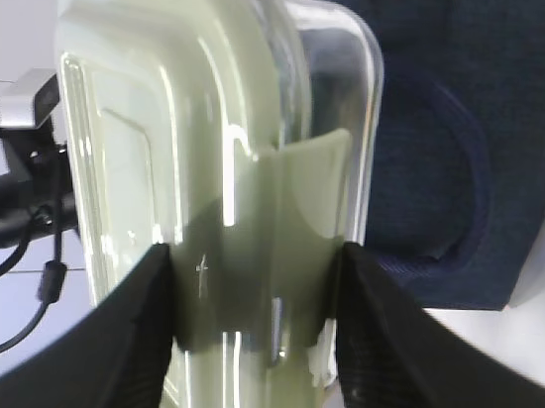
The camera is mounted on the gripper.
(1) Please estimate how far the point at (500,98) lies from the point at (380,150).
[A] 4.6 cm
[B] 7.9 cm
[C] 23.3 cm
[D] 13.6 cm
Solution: B
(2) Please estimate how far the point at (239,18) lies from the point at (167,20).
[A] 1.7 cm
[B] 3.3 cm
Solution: A
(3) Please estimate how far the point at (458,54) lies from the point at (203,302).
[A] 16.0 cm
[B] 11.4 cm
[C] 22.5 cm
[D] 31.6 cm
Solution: C
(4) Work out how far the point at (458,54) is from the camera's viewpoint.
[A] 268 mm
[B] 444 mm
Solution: A
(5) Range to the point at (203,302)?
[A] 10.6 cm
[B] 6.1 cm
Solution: A
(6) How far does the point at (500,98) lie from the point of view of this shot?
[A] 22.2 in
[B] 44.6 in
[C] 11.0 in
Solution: C
